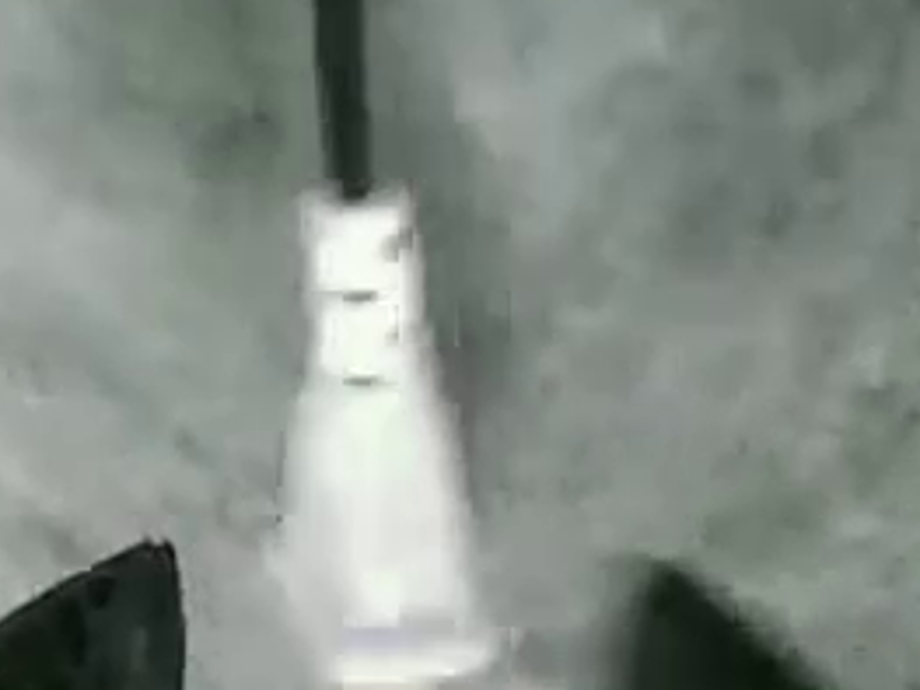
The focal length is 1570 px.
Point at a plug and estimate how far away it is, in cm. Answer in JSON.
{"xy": [376, 523], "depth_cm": 15.0}
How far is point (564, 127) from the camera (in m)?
0.140
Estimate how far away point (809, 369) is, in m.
0.153
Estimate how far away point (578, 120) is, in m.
0.140
